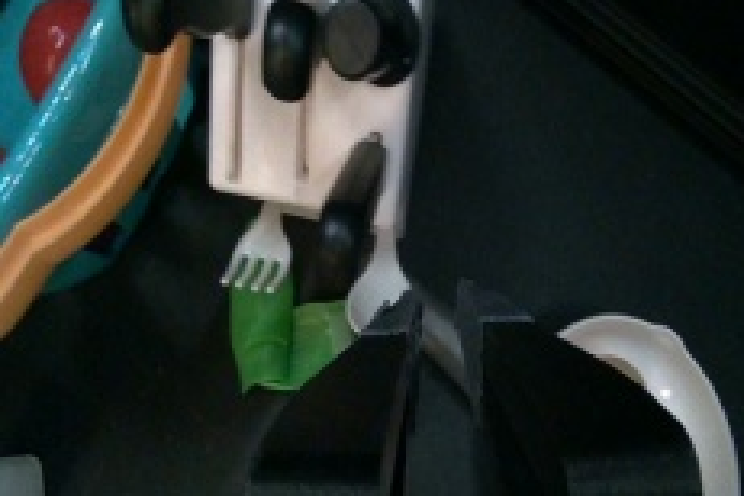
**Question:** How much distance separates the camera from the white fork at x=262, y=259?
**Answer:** 26.7 cm

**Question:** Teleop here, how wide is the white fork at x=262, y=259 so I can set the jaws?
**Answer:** 3.0 cm

